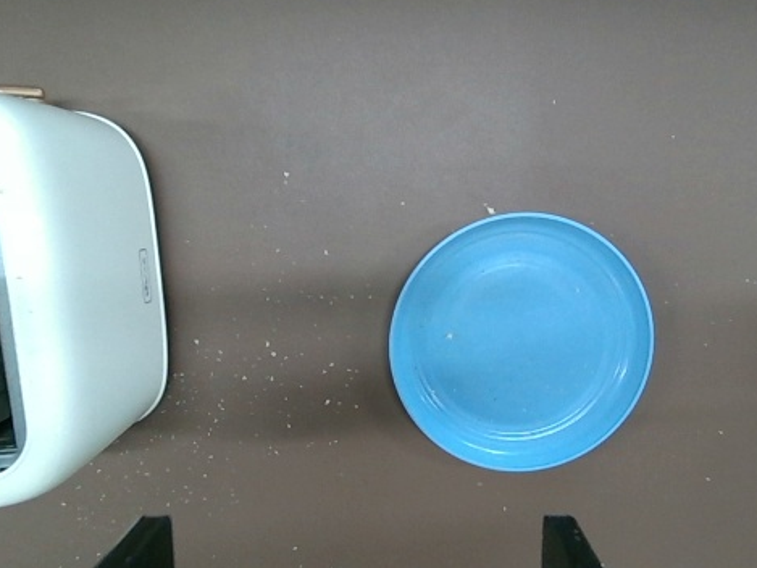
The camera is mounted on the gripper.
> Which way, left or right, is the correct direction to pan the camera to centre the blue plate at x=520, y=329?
right
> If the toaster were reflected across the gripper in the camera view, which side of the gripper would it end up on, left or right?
right
